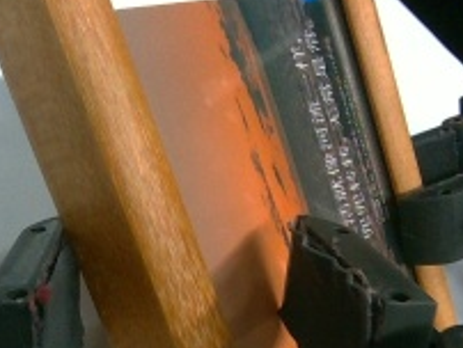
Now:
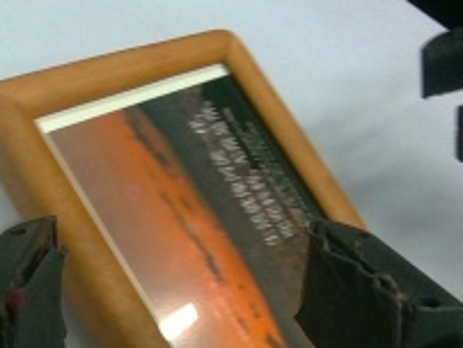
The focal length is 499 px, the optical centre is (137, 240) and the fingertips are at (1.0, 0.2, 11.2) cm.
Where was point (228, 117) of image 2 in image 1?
[327, 52]
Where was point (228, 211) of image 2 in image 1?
[318, 195]
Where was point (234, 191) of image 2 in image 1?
[327, 165]
